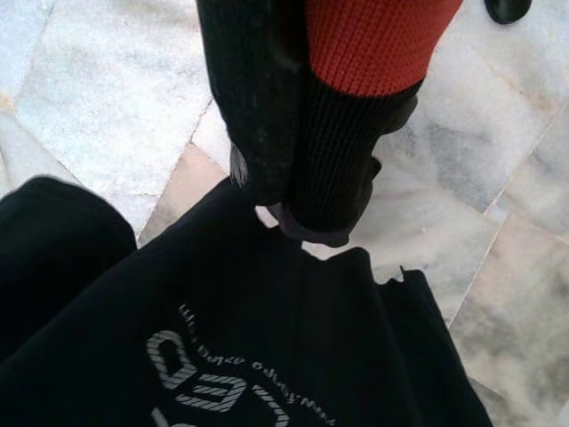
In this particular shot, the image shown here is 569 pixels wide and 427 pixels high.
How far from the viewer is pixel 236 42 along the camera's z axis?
0.205 feet

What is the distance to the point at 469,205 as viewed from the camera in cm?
64.5

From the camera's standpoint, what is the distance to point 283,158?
6.7 centimetres

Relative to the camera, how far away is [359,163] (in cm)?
6.8

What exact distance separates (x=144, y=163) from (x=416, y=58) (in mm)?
667

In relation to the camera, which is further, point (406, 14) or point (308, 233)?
point (308, 233)

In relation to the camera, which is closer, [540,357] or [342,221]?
[342,221]

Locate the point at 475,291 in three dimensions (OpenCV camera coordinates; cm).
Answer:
(36.7, 14.3, 68.5)

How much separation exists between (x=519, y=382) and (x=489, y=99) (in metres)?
0.577

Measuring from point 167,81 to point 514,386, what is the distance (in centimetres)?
91.5

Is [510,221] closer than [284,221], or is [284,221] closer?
[284,221]

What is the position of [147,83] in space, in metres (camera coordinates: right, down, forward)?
(-0.247, -0.240, 0.630)

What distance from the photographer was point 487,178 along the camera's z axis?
0.633 metres

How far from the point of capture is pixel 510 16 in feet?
1.854

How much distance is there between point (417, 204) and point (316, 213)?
615 millimetres

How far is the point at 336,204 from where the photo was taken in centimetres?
7.5

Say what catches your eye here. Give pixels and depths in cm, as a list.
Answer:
- red-and-black garment (356, 53): 5.6 cm

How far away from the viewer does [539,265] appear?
26.34 inches
